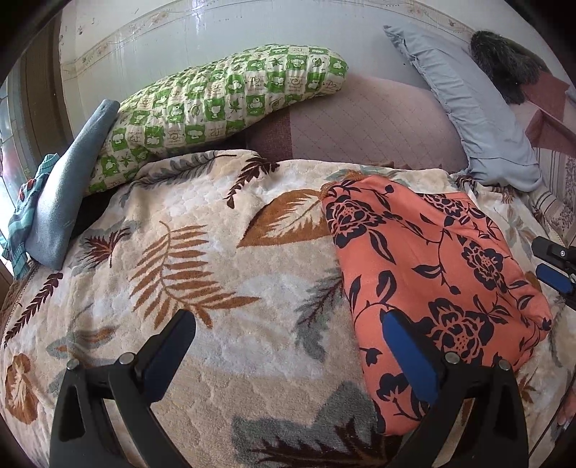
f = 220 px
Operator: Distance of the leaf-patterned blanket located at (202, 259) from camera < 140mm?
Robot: No.
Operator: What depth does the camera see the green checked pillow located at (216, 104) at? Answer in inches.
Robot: Approx. 12.3in.
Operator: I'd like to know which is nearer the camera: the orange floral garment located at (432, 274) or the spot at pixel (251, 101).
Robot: The orange floral garment located at (432, 274).
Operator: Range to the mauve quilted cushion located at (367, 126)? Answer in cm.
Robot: Approx. 40.9cm.
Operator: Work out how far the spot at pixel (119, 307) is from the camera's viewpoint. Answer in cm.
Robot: Approx. 18.5cm.
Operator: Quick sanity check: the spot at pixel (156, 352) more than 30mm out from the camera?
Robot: Yes.
